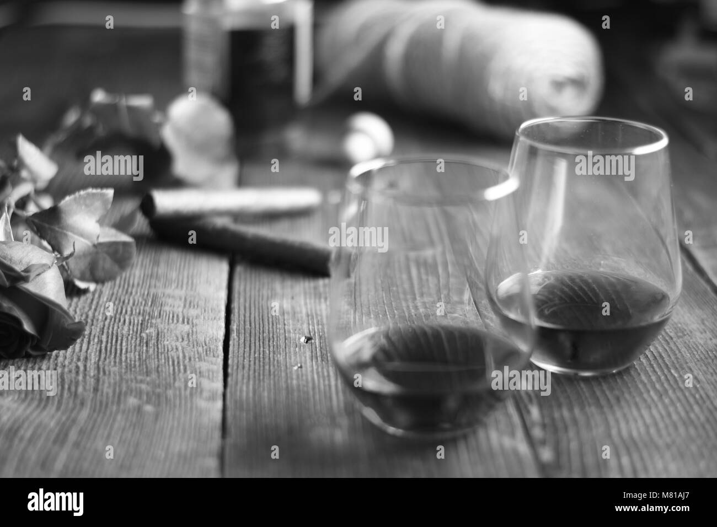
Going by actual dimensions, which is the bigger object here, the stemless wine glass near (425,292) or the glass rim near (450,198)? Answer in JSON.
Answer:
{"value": "stemless wine glass"}
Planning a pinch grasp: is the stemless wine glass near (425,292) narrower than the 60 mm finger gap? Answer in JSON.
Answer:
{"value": false}
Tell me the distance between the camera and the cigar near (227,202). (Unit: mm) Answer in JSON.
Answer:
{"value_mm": 770}
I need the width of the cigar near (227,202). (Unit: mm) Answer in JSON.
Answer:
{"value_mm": 13}
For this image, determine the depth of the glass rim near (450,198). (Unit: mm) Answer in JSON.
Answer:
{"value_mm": 505}
